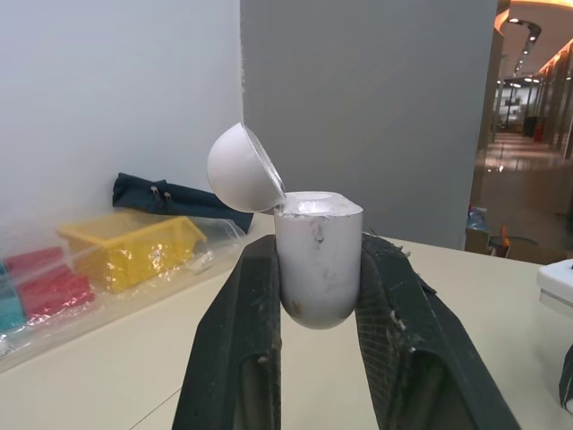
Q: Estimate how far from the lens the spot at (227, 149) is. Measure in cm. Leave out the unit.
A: 8.2
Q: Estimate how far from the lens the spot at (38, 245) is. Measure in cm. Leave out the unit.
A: 52.6
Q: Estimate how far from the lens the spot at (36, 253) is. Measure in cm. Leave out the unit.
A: 49.1
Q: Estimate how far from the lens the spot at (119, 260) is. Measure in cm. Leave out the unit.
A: 47.0
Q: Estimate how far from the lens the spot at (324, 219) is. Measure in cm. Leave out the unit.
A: 7.5
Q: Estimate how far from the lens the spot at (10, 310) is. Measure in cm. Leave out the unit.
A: 37.8
